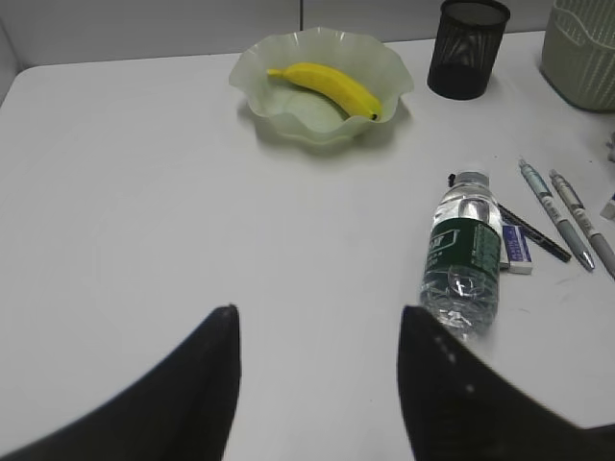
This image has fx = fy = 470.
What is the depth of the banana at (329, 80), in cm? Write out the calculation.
Actual size ≈ 3.4 cm
Endpoints: (323, 94), (335, 69)
Size in pixels = √((335 − 323)² + (94 − 69)²) = 28 px
Distance = focal length × actual size ÷ size in pixels = 470 × 3.4 ÷ 28 = 57.1 cm
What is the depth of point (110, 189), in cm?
50.0
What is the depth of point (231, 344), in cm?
10.7
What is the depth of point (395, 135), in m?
0.566
